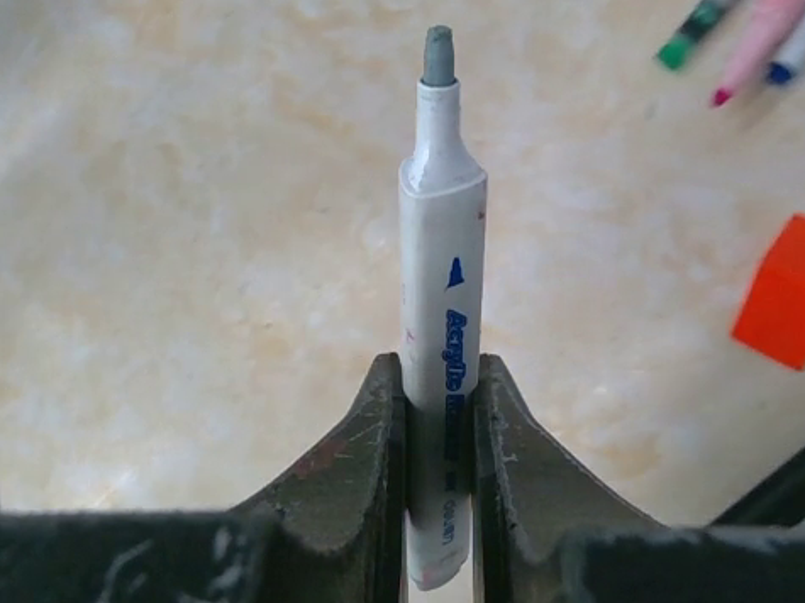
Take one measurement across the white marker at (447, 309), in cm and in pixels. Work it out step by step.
True size: about 1.2 cm
Opposite edges: (402, 309), (480, 309)
Size in the image = 480 - 402 = 78 px
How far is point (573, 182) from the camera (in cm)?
28.1
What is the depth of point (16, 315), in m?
0.383
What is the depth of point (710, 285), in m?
0.255
